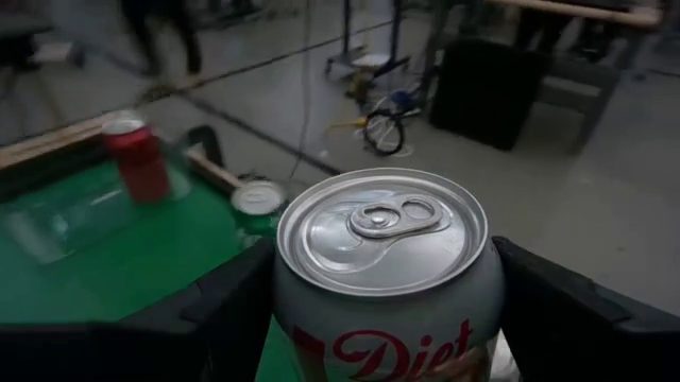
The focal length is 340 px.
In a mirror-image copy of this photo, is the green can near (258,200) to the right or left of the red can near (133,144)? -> left
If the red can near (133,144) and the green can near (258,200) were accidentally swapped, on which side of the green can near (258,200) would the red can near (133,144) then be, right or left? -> right
